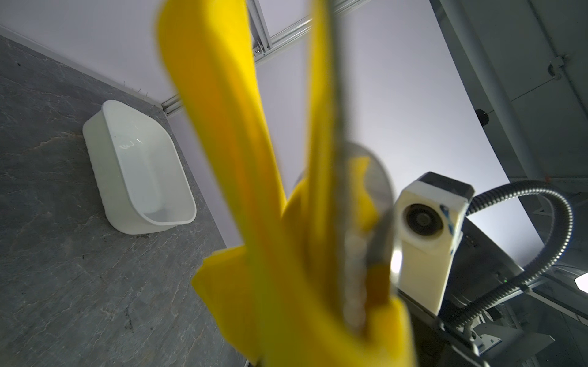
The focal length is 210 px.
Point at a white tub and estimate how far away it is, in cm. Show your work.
Location: (145, 194)
Opposite edges: (95, 177), (177, 153)
Size in pixels = sqrt((177 - 95)^2 + (177 - 153)^2) = 85 px
Real size: about 16.5 cm
Depth = focal length * real size / size in pixels = 210 * 16.5 / 85 = 40.8 cm
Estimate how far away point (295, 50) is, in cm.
69.8
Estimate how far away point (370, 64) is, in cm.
69.0
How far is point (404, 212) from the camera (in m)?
0.128
